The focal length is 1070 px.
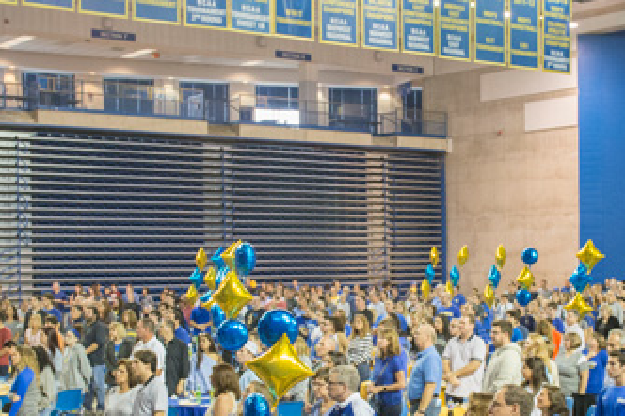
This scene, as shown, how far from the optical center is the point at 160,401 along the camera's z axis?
26.6 ft

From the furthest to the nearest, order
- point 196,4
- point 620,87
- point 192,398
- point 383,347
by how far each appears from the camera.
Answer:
point 620,87, point 196,4, point 192,398, point 383,347

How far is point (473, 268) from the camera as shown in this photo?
30002 millimetres

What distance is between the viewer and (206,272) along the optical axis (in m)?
18.1

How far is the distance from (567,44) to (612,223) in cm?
723

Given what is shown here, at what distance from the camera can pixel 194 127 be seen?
2608 cm

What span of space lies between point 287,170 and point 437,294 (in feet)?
27.4

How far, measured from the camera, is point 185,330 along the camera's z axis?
14759 millimetres

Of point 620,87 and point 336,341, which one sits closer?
point 336,341

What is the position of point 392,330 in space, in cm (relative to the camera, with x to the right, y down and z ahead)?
(74, 113, 975)

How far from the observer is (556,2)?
806 inches

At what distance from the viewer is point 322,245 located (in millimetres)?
28247

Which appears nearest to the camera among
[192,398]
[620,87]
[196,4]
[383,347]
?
[383,347]

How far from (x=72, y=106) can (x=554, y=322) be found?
44.4ft

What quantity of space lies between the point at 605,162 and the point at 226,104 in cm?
962

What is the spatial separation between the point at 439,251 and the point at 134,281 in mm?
9535

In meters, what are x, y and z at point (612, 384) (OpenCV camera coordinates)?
(2.95, 1.74, 10.18)

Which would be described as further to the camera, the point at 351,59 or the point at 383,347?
the point at 351,59

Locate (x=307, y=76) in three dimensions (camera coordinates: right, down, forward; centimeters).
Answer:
(-9, -342, 2828)

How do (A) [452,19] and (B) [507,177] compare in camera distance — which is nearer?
(A) [452,19]

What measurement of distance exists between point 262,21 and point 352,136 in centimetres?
1202

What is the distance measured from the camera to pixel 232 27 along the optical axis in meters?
16.3

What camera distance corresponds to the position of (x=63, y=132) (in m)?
24.7
